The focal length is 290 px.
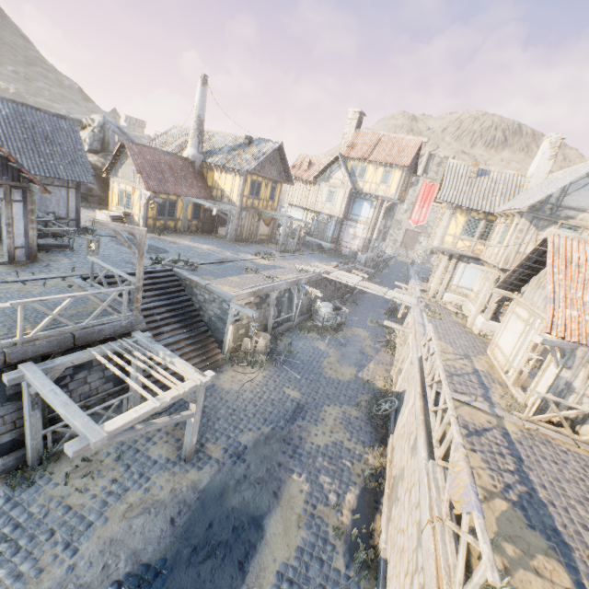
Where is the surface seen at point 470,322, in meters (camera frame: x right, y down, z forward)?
(10.77, 1.72, 18.00)

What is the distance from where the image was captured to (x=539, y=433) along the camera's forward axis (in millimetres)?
9133

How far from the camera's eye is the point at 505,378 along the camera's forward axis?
477 inches

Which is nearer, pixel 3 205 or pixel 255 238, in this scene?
pixel 3 205

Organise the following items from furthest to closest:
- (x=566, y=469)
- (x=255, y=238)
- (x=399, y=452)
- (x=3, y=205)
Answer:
(x=255, y=238)
(x=3, y=205)
(x=399, y=452)
(x=566, y=469)

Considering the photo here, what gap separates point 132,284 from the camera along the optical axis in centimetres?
980

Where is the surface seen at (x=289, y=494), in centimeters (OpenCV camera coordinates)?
(-15, 600, 883)

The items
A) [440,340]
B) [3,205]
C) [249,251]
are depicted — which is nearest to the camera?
[3,205]

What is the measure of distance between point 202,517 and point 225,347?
24.8 ft

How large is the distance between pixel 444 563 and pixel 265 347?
37.0 ft

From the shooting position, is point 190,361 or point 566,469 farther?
point 190,361

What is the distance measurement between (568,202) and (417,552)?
56.8ft

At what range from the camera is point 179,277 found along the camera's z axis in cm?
1523

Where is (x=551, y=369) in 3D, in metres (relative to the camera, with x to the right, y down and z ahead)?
(8.09, 2.36, 9.27)

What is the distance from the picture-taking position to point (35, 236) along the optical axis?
1169 cm

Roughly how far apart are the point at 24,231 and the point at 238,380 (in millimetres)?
10286

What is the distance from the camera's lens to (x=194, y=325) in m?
14.5

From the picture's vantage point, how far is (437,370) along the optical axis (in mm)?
9375

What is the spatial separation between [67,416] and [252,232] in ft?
75.6

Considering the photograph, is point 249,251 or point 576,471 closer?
point 576,471

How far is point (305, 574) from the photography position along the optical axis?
23.1 feet

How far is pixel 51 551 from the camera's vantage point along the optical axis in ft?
20.8

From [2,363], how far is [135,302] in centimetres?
346
